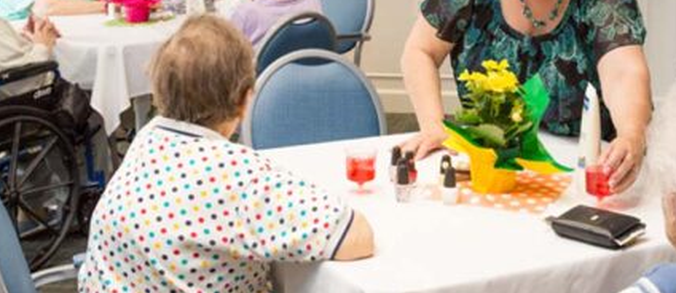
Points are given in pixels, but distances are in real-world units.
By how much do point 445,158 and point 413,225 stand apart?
26cm

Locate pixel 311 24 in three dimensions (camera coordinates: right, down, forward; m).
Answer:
(-0.09, -0.42, 4.33)

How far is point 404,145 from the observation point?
2.81 metres

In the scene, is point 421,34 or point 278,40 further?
point 278,40

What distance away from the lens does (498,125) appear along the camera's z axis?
8.06 feet

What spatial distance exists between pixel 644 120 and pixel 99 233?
1.21m

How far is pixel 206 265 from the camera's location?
214cm

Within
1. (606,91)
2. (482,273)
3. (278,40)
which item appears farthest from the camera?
(278,40)

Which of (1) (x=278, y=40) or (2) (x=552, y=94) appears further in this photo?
(1) (x=278, y=40)

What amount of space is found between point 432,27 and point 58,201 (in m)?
1.91

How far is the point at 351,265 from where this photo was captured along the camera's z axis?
6.97 feet

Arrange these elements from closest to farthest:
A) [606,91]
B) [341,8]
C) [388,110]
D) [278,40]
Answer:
1. [606,91]
2. [278,40]
3. [341,8]
4. [388,110]

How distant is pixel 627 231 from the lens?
7.22ft

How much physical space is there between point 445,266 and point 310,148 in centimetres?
84

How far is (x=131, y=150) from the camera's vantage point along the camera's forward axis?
2235 mm

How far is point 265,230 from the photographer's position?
6.92 ft

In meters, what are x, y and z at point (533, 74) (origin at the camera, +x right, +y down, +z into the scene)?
(0.46, -0.17, 2.92)

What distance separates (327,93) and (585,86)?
2.22ft

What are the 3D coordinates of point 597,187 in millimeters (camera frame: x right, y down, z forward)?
(504, 79, 2431)

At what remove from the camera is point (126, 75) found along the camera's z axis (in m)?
4.59

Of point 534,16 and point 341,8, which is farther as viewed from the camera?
point 341,8

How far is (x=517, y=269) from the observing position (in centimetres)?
208

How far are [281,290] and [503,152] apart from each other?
0.53 meters
